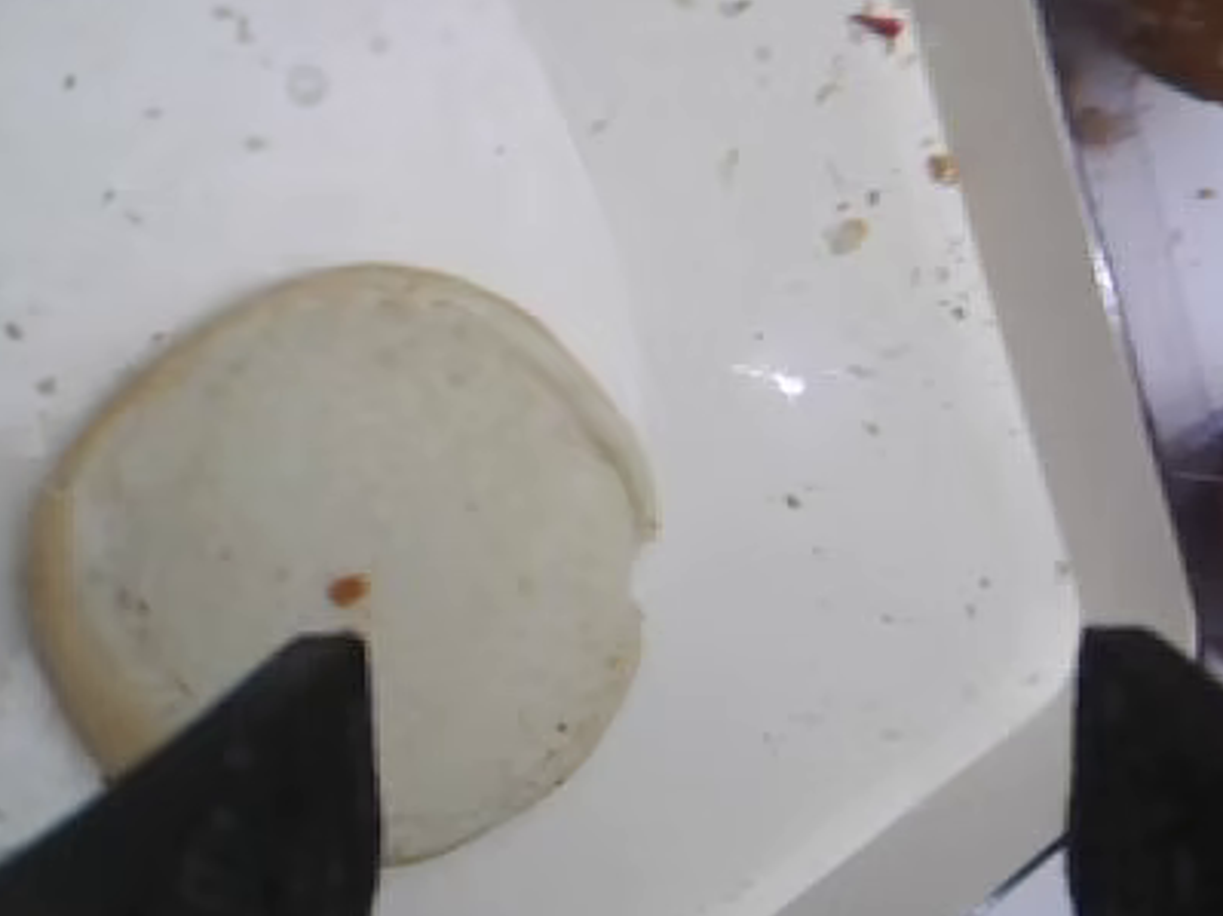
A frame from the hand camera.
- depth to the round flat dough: 24.2 centimeters
